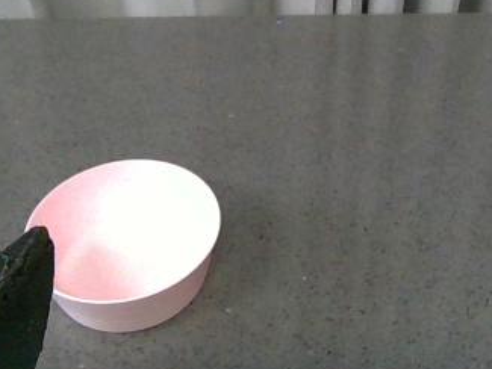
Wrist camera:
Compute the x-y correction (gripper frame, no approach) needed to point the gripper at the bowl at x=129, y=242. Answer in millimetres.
left 94 mm, down 218 mm
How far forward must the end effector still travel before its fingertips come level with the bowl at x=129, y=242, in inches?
~9.3 in
